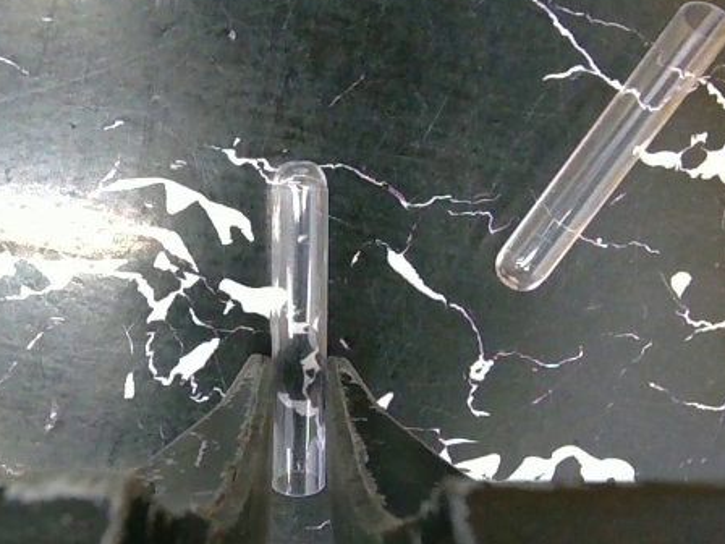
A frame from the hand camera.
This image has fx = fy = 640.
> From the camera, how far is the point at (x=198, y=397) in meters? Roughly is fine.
About 0.15 m
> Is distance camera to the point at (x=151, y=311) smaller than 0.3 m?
Yes
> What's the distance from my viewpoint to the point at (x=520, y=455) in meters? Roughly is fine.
About 0.17 m
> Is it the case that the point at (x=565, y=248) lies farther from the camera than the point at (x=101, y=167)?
Yes
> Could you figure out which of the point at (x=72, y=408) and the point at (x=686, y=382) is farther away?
The point at (x=686, y=382)
